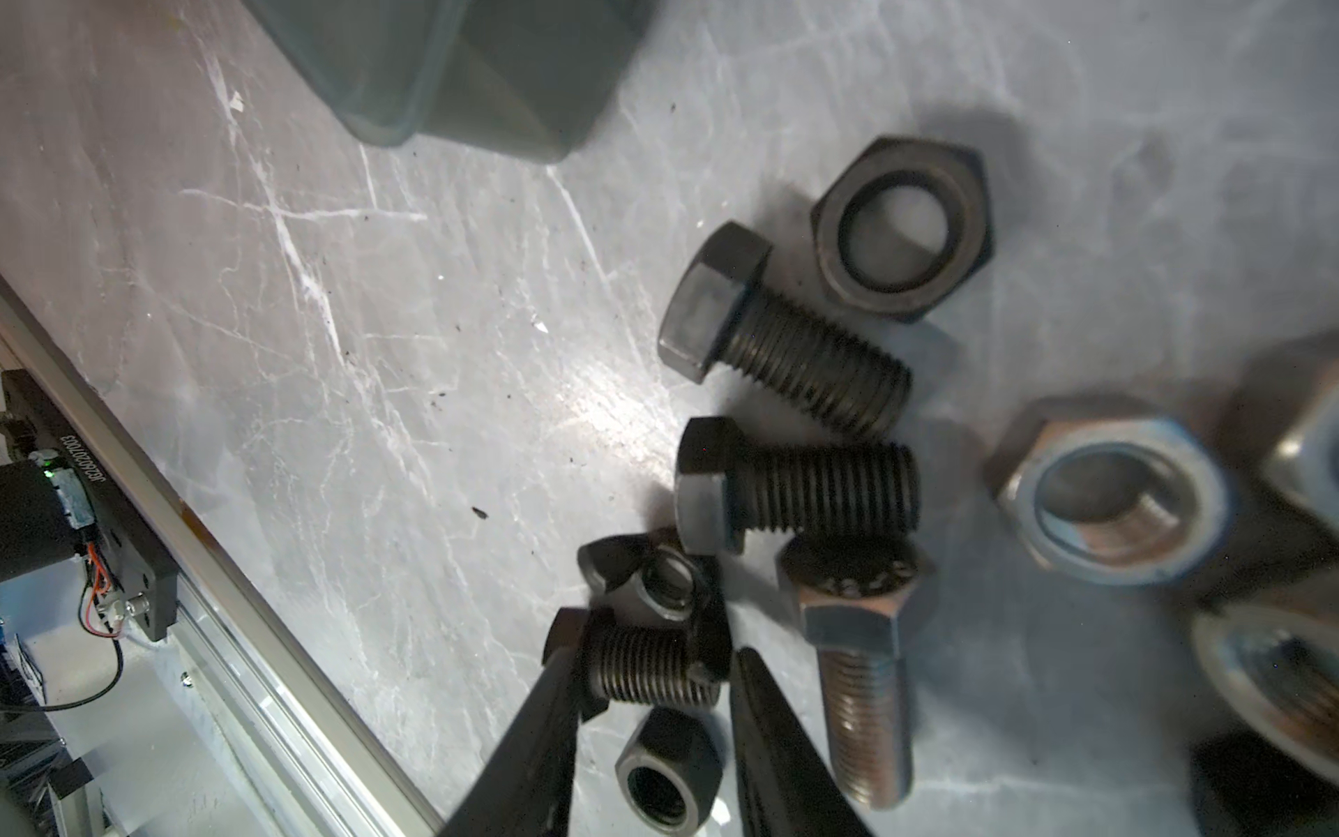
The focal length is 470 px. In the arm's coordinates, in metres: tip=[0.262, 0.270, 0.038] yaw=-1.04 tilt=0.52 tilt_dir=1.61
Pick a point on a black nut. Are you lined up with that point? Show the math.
Black nut: pixel (904, 161)
Where the gripper would land: (678, 628)
Error right in the picture ≈ 0.036 m
Error up in the picture ≈ 0.088 m
Picture right, in the arm's axes = (cos(yaw), sin(yaw)) = (cos(-1.04), sin(-1.04)) = (0.506, -0.862)
Picture up, in the arm's axes = (-sin(yaw), cos(yaw)) = (0.862, 0.506)
Move = error right × picture right + error up × picture up = 0.036 × (0.506, -0.862) + 0.088 × (0.862, 0.506) = (0.094, 0.013) m
Target = tip + move = (0.262, 0.270) + (0.094, 0.013) = (0.356, 0.283) m
Distance to move = √(0.094² + 0.013²) = 0.095 m
Lined up (within 0.02 m)? 0.095 ≥ 0.02, so no
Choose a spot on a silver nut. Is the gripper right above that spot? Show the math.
Silver nut: pixel (1113, 495)
Where the gripper would land: (678, 628)
Error right in the picture ≈ 0.072 m
Error up in the picture ≈ 0.041 m
Picture right, in the arm's axes = (cos(yaw), sin(yaw)) = (cos(-1.04), sin(-1.04)) = (0.506, -0.862)
Picture up, in the arm's axes = (-sin(yaw), cos(yaw)) = (0.862, 0.506)
Move = error right × picture right + error up × picture up = 0.072 × (0.506, -0.862) + 0.041 × (0.862, 0.506) = (0.072, -0.041) m
Target = tip + move = (0.262, 0.270) + (0.072, -0.041) = (0.334, 0.229) m
Distance to move = √(0.072² + (-0.041)²) = 0.083 m
Lined up (within 0.02 m)? 0.083 ≥ 0.02, so no
